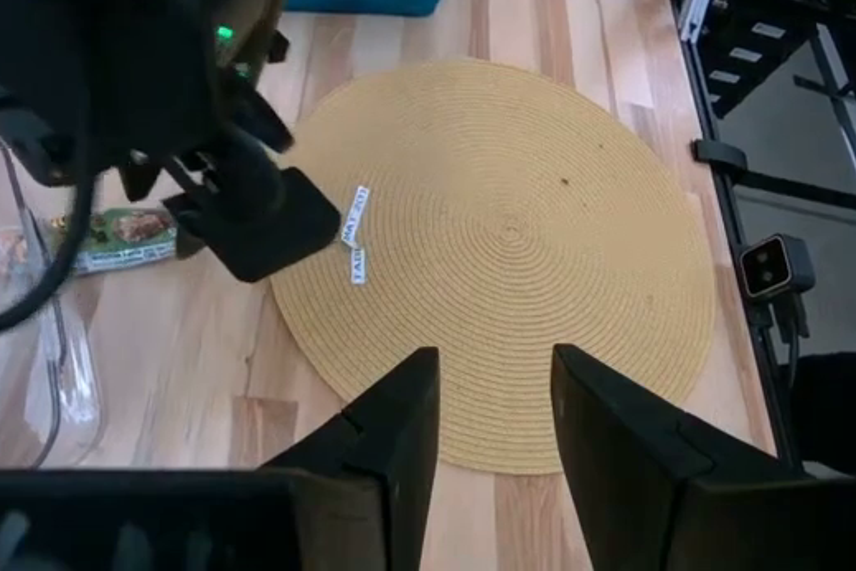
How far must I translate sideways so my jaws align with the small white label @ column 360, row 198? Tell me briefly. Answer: 81 millimeters left, roughly.
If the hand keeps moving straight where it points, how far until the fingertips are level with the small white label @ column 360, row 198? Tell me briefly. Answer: 313 millimeters or so.
